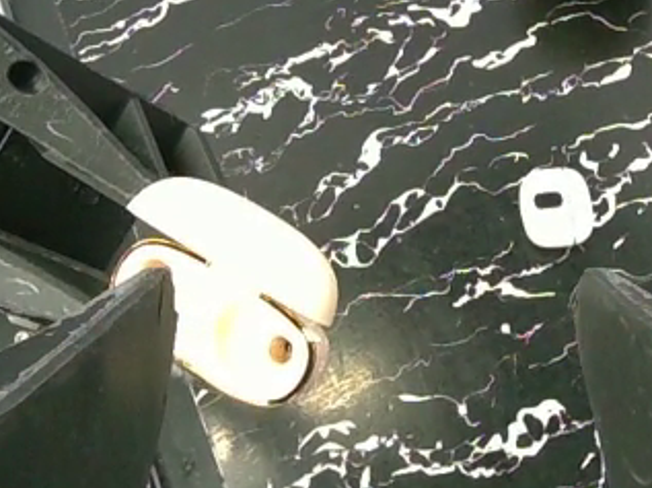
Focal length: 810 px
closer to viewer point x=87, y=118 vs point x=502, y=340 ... point x=87, y=118
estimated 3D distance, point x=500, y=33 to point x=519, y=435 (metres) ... 0.297
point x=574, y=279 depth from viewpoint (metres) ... 0.514
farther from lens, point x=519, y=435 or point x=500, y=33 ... point x=500, y=33
